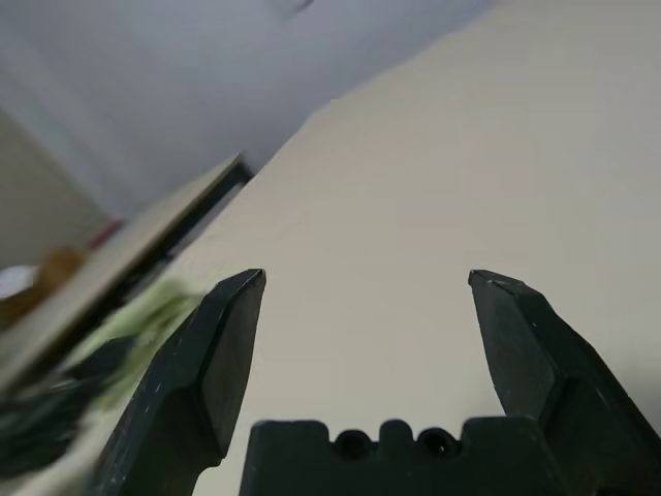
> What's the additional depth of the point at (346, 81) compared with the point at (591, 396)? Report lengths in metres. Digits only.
1.31
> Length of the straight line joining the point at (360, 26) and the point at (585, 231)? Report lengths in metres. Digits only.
1.18
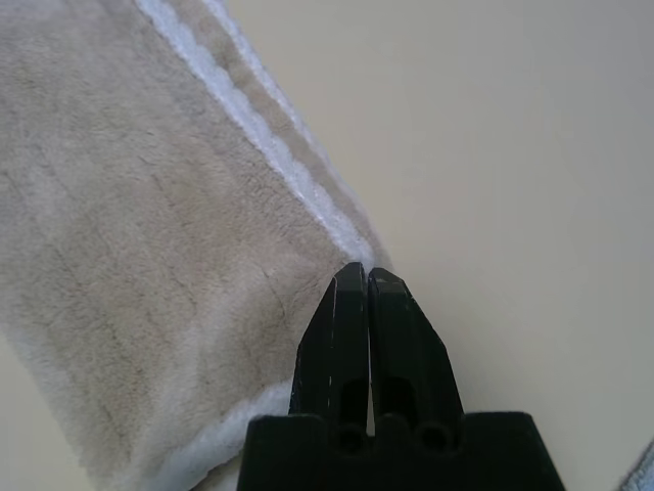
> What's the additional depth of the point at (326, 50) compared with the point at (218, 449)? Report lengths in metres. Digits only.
0.09
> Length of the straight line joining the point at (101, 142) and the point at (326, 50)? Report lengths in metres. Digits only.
0.12
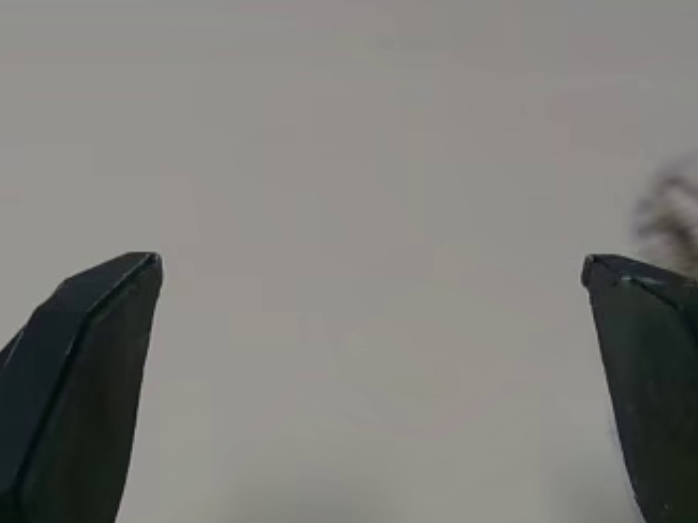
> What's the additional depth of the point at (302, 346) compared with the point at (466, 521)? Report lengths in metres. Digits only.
0.05
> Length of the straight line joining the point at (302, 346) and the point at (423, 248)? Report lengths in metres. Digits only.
0.06
